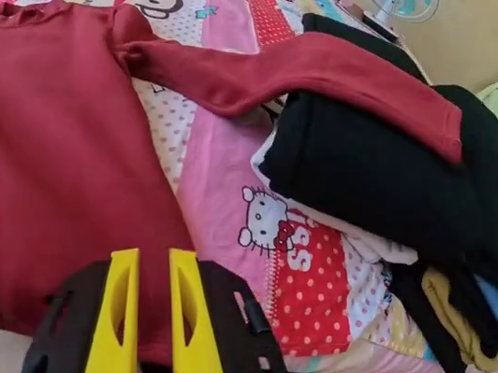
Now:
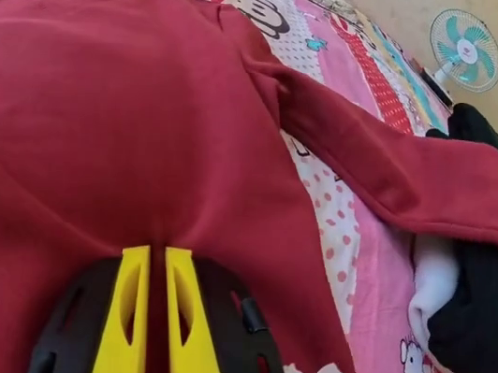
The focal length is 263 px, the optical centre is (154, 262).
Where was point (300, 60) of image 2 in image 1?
[183, 30]
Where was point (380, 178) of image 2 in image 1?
[209, 88]
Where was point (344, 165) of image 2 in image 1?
[188, 90]
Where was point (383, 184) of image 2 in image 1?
[212, 91]
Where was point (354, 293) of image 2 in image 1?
[184, 157]
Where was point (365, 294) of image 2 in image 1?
[196, 158]
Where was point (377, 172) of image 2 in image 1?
[208, 86]
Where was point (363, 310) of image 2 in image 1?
[193, 166]
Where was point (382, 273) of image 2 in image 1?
[217, 146]
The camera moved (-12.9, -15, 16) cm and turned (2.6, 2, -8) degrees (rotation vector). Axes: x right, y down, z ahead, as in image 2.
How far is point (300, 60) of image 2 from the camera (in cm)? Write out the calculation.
Match in image 1: (183, 30)
Lens distortion: too large to triangulate
Estimated depth ≈ 33.3 cm
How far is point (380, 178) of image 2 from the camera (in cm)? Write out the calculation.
Match in image 1: (209, 88)
Lens distortion: too large to triangulate
Estimated depth ≈ 20.9 cm
